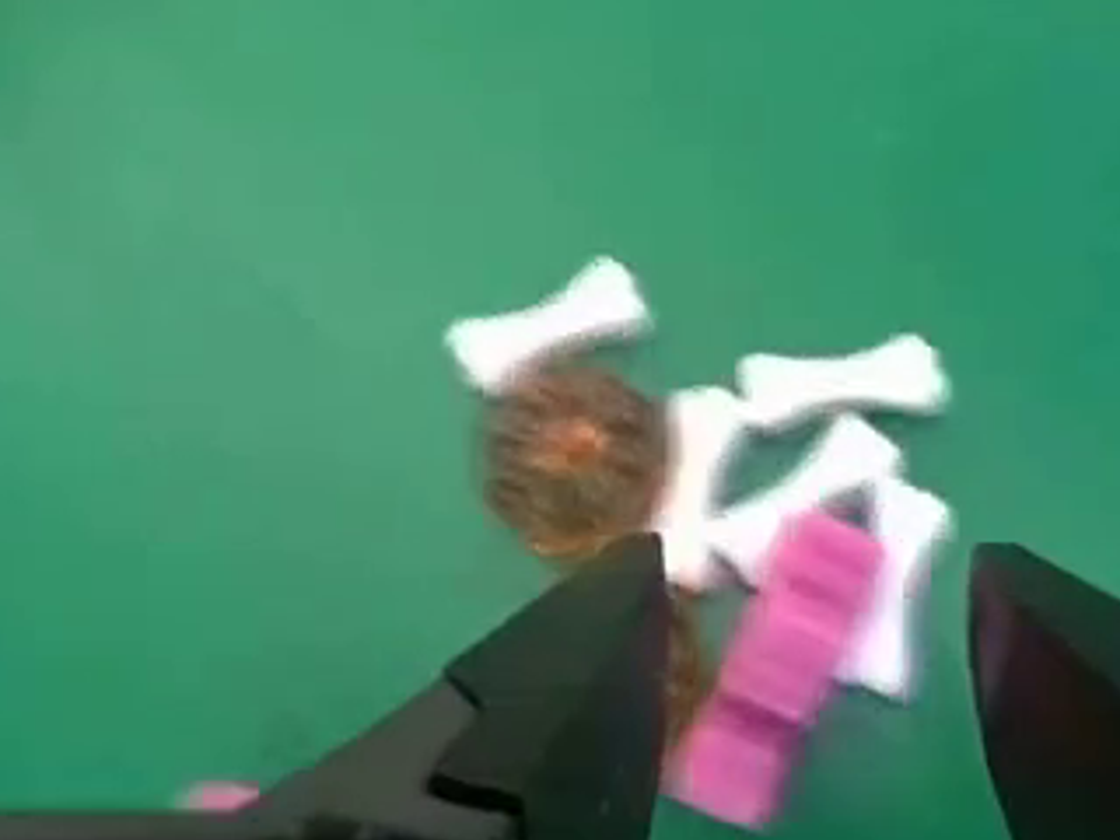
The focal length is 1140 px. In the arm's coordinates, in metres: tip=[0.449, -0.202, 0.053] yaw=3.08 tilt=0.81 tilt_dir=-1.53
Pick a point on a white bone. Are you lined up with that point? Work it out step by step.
White bone: at (593, 313)
Where the gripper would land if lowered straight down: (839, 644)
Error right in the image ≈ -0.031 m
Error up in the image ≈ 0.045 m
Image right, in the arm's axes = (cos(yaw), sin(yaw)) = (cos(3.08), sin(3.08)) = (-0.998, 0.062)
Image up, in the arm's axes = (-sin(yaw), cos(yaw)) = (-0.062, -0.998)
Move = error right · image right + error up · image up = -0.031 · (-0.998, 0.062) + 0.045 · (-0.062, -0.998) = (0.028, -0.047) m
Target = tip + move = (0.449, -0.202) + (0.028, -0.047) = (0.477, -0.249) m
Distance to move = √(0.028² + (-0.047)²) = 0.055 m
Lined up (within 0.02 m)? 0.055 ≥ 0.02, so no
